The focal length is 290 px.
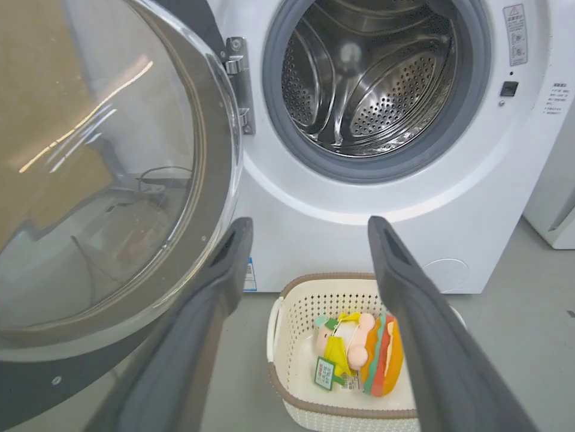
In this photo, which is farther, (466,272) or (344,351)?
(466,272)

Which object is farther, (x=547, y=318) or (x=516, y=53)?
(x=547, y=318)

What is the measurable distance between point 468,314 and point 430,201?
12.34 inches

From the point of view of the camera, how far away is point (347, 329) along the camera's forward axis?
546 millimetres

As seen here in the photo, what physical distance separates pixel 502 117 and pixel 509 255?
0.52 metres

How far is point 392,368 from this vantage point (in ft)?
1.57

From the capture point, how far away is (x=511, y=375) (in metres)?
0.52

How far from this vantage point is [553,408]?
46.1 centimetres

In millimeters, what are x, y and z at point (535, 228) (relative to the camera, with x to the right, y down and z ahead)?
(774, 40, 830)

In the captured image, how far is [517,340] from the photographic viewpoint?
574mm

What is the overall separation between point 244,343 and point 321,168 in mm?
402

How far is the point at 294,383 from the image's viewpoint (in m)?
0.54

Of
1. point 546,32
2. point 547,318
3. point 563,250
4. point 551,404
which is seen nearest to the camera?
point 546,32

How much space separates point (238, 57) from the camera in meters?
0.42

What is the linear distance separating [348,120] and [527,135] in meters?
0.48

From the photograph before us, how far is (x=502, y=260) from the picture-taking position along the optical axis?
29.86 inches

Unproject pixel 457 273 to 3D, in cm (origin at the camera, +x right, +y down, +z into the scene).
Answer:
(37.2, 12.8, 60.9)

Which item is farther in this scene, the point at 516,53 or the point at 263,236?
the point at 263,236

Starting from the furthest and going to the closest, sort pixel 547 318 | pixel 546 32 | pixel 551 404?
1. pixel 547 318
2. pixel 551 404
3. pixel 546 32

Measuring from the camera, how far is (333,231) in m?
0.57

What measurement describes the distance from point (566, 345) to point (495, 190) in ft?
1.30

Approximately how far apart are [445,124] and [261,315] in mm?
552

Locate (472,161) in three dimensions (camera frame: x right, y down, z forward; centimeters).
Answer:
(32.1, -9.5, 47.5)
